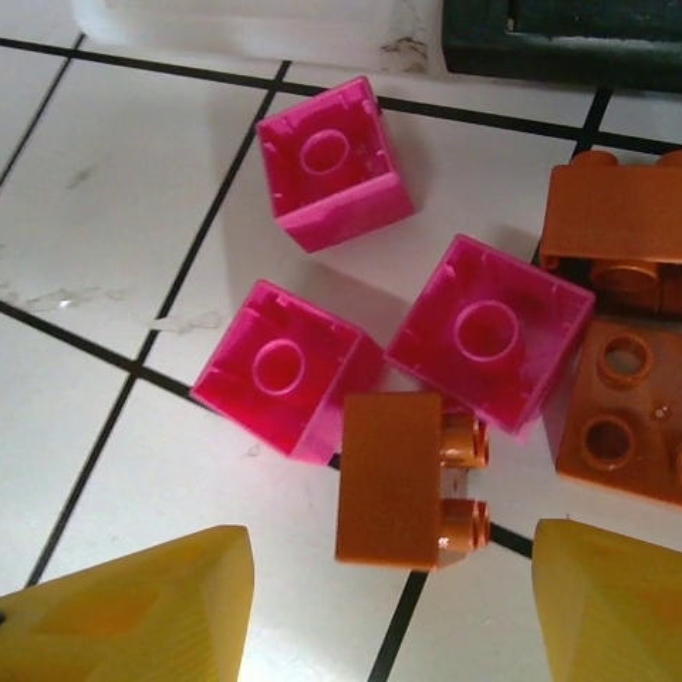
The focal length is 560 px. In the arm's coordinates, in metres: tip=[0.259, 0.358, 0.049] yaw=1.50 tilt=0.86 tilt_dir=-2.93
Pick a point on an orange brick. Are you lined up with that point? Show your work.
Orange brick: pixel (399, 476)
Spot straight below the gripper: (399, 553)
Gap right in the image: about 0.001 m
Gap up in the image: about 0.013 m
Image right, in the arm's axes = (cos(yaw), sin(yaw)) = (cos(1.50), sin(1.50)) = (0.071, 0.997)
Image up, in the arm's axes = (-sin(yaw), cos(yaw)) = (-0.997, 0.071)
Move = gap right * image right + gap up * image up = 0.001 * (0.071, 0.997) + 0.013 * (-0.997, 0.071) = (-0.013, 0.002) m
New position = tip + move = (0.259, 0.358) + (-0.013, 0.002) = (0.246, 0.360) m
Length of the move = sqrt((-0.013)^2 + 0.002^2) = 0.013 m
Lined up (within 0.02 m)? 0.013 < 0.02, so yes
